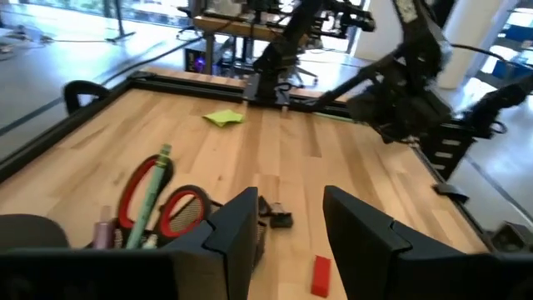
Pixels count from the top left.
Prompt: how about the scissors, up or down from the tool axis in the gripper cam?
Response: down

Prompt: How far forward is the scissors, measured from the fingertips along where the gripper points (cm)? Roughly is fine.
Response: 8

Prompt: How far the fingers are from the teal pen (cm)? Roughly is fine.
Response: 15

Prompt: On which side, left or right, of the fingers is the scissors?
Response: left

